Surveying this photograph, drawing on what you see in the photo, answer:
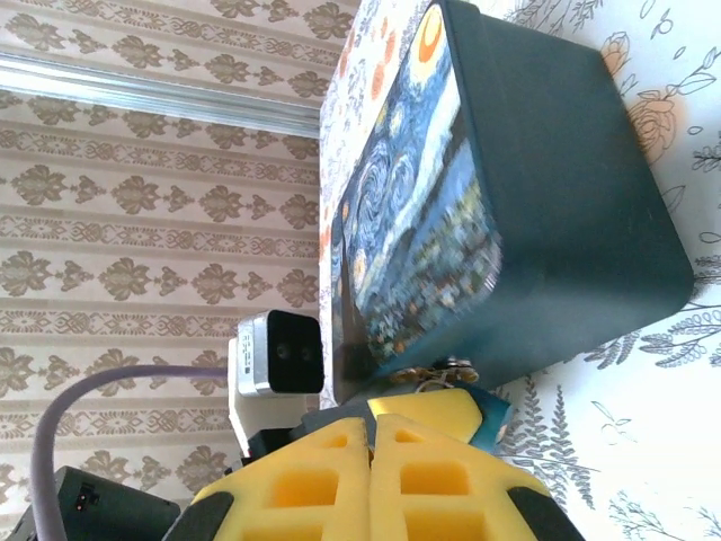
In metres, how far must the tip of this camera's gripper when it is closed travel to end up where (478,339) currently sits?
0.069

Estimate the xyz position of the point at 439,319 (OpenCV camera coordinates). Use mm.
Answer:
(24, 16, 139)

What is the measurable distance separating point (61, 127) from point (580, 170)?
824 millimetres

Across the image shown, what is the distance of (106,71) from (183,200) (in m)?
0.240

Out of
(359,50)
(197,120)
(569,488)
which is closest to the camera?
(569,488)

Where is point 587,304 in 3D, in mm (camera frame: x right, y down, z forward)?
(66, 10, 130)

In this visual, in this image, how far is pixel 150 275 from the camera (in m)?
0.692

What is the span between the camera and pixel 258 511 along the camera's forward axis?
0.059 m

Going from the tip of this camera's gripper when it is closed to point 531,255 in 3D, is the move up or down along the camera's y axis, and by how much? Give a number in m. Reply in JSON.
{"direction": "up", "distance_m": 0.039}

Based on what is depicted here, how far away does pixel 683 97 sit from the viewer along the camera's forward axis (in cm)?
14.9

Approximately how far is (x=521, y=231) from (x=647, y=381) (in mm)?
88

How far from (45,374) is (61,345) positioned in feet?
0.142

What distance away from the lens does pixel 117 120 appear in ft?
2.425

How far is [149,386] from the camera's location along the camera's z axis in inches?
25.64

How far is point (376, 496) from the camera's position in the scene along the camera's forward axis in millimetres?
62

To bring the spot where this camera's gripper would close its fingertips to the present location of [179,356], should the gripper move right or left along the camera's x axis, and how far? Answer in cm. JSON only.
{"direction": "left", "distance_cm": 28.5}

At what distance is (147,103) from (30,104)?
0.567 ft

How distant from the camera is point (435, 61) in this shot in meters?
0.157

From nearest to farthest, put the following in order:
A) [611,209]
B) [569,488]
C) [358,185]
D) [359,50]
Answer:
[611,209] → [569,488] → [358,185] → [359,50]

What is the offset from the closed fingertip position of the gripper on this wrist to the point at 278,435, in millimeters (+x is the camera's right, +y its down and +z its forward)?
(-38, 36, 98)

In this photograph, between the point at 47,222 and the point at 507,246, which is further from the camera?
the point at 47,222

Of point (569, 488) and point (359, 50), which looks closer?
point (569, 488)

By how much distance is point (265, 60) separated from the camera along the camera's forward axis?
70.8 cm

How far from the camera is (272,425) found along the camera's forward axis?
8.42 inches

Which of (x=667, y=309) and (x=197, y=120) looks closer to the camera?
(x=667, y=309)

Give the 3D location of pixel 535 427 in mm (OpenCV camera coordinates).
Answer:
(82, 75, 209)

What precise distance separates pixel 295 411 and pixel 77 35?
0.716 m
